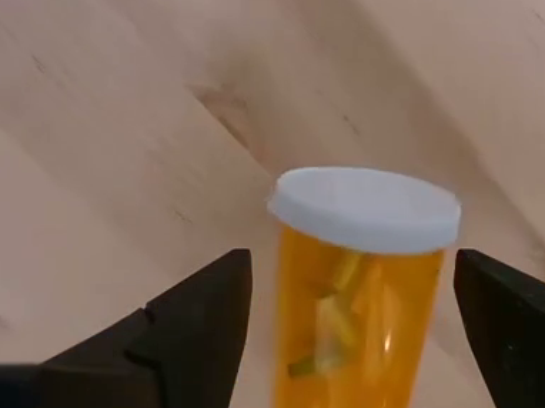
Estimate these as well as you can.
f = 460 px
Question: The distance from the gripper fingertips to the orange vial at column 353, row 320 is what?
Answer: about 14 mm

